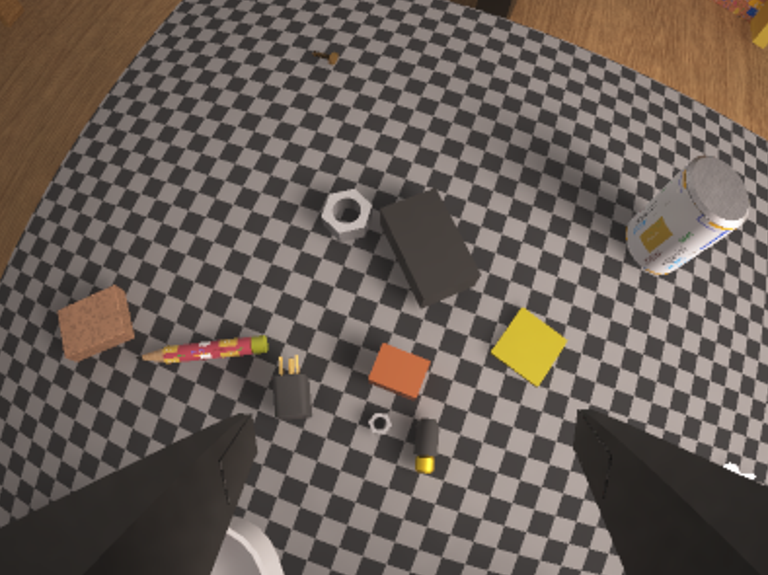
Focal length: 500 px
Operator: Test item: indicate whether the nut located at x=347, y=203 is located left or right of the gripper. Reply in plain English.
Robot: Measured against the claw, the nut located at x=347, y=203 lies left.
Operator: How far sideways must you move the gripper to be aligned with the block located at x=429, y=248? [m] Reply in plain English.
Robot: The arm's lateral step to align the jaws with the block located at x=429, y=248 is 0.014 meters right.
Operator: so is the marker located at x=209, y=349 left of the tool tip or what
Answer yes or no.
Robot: yes
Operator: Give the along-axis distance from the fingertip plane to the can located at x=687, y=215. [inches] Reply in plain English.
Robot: Along where the gripper points, the separation between its tips and the can located at x=687, y=215 is 9.5 inches.
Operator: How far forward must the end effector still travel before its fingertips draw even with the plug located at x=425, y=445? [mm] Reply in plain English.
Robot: The approach depth from the fingertips to the plug located at x=425, y=445 is about 222 millimeters.
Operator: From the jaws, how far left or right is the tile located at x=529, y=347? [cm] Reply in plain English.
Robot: I need to move sideways to line up with the tile located at x=529, y=347, and the move is 9.8 centimeters right.
